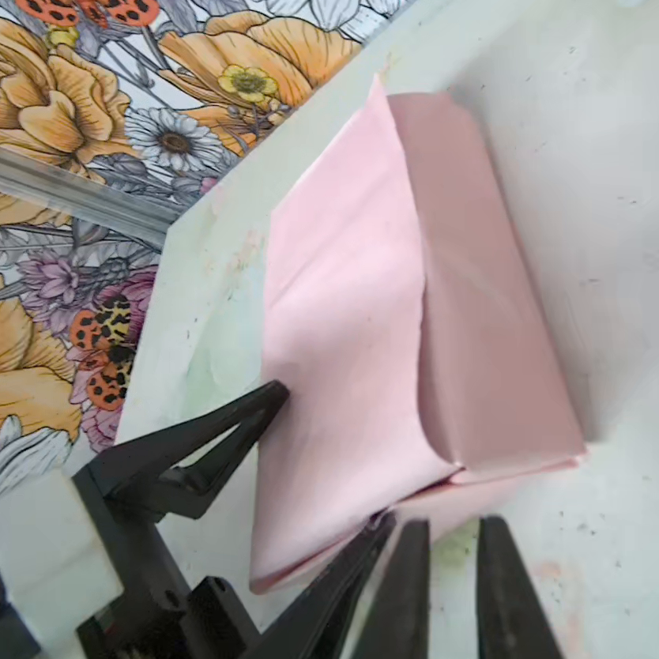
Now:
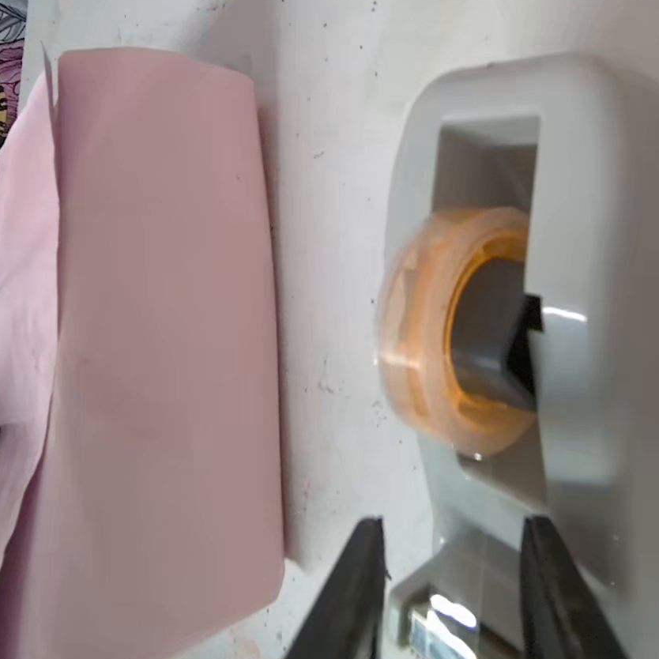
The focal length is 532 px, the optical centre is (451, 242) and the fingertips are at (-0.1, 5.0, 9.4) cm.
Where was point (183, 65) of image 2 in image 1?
[448, 97]
